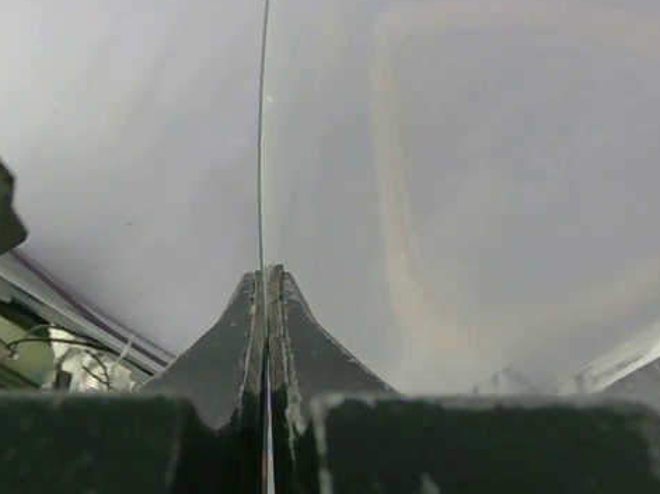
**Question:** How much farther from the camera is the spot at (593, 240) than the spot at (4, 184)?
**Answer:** 37.5 cm

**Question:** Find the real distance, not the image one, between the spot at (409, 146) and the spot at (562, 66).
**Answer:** 13.9 cm

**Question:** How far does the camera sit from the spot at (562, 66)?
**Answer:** 49.5 cm

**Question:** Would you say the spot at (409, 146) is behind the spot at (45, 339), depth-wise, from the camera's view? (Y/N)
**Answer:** N

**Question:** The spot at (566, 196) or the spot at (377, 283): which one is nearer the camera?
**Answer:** the spot at (566, 196)

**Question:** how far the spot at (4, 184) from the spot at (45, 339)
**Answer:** 59.4 cm

